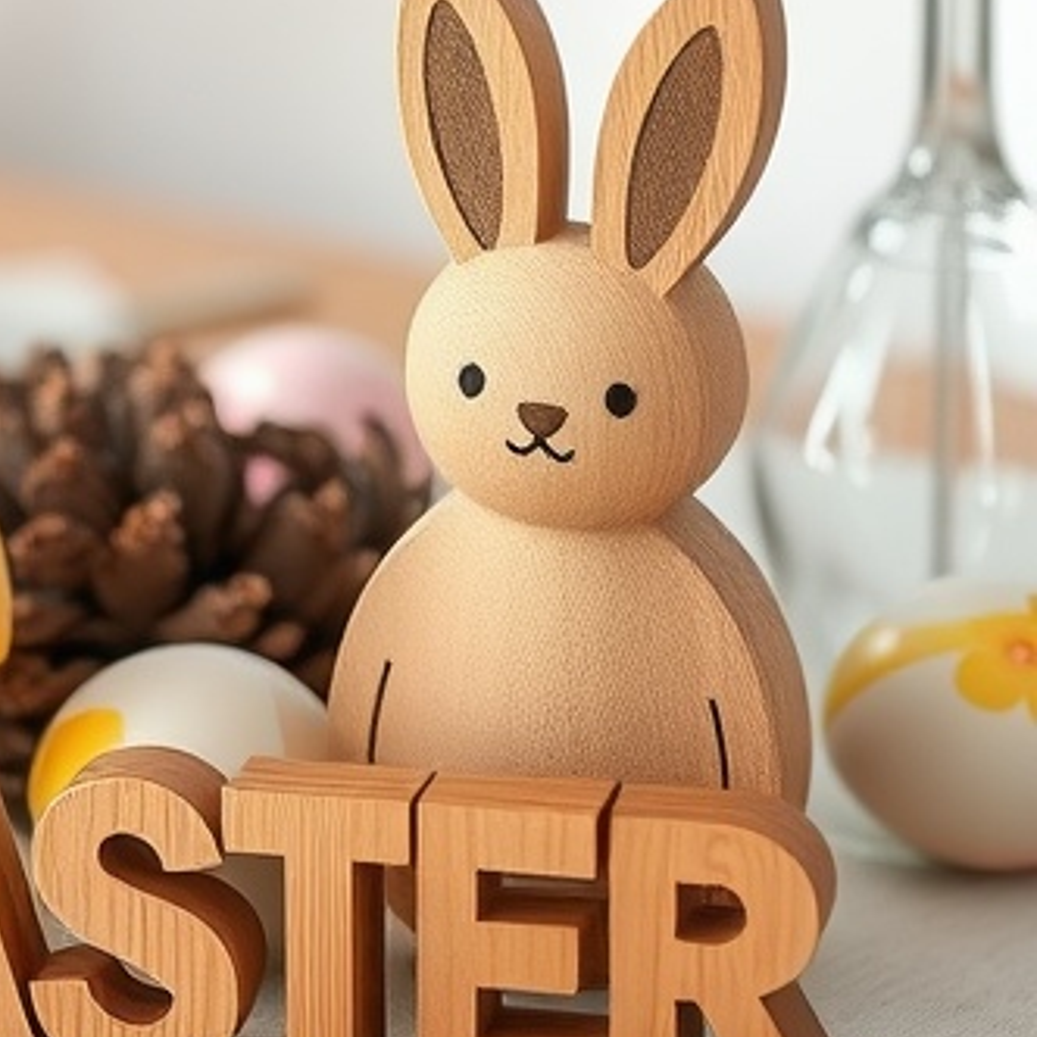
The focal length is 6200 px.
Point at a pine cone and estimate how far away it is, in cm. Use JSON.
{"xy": [151, 529], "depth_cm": 99.8}
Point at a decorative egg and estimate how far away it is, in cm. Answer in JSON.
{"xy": [179, 713], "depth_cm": 96.4}
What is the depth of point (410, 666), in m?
0.93
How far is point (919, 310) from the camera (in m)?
1.02
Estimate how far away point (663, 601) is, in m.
0.92
